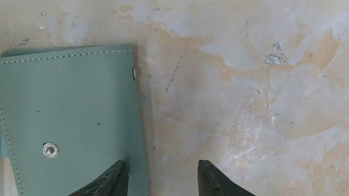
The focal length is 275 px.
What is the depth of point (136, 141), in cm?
15.4
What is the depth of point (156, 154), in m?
0.164
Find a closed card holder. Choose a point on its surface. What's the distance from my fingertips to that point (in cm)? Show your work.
Where the fingertips would meet: pixel (163, 164), depth ≈ 14.9 cm
Closed card holder: pixel (70, 119), depth ≈ 14.6 cm
Forward = object depth - fingertip depth = 14.6 - 14.9 = -0.3 cm
Right of the fingertips ≈ -5.0 cm
Down from the fingertips ≈ -2.5 cm
Total distance = sqrt(forward^2 + right^2 + down^2) = sqrt((-0.3)^2 + (-5.0)^2 + (-2.5)^2) = 5.6 cm
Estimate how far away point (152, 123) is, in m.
0.160
